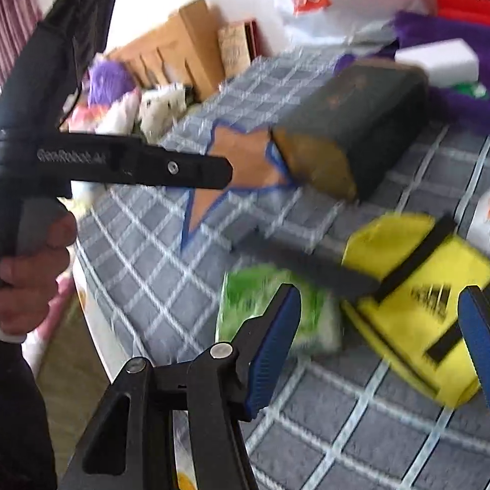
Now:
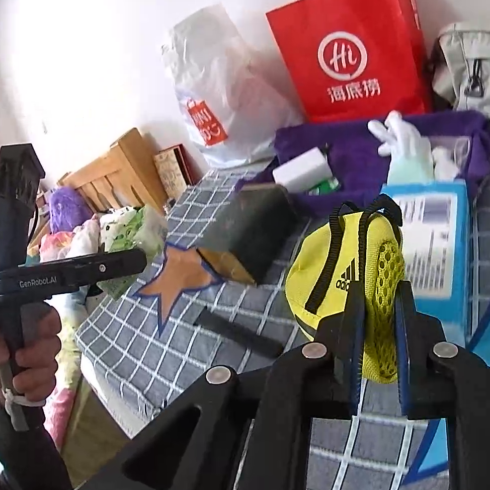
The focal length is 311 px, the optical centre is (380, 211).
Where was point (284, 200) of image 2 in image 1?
[422, 90]
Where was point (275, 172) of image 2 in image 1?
[401, 56]
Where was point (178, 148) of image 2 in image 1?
[250, 24]
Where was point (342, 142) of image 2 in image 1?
[485, 49]
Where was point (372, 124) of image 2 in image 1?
out of view
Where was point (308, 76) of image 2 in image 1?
out of view
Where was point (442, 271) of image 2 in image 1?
out of view
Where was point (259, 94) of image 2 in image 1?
out of view
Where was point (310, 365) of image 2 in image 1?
on the gripper
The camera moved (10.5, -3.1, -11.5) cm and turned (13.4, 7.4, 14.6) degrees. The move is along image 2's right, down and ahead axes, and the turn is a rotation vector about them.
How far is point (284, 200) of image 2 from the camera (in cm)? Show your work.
Match in image 1: (422, 90)
Lens distortion: too large to triangulate
Depth by eye ≈ 38.5 cm
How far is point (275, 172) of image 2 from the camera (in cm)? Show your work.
Match in image 1: (401, 56)
Lens distortion: too large to triangulate
Depth by eye ≈ 45.0 cm
